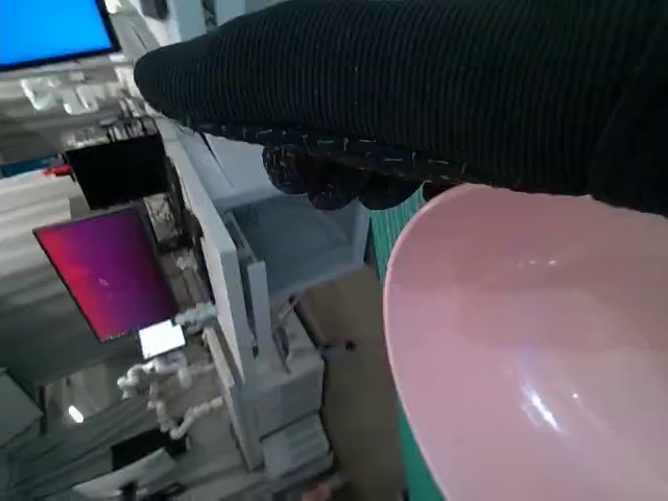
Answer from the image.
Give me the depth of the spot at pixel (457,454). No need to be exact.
~19 centimeters
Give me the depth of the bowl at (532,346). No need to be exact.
~19 centimeters
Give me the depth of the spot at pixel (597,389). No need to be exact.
~17 centimeters
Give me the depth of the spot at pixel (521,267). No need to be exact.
~17 centimeters
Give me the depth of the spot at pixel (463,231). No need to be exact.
~15 centimeters
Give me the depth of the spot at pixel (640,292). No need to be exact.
~14 centimeters
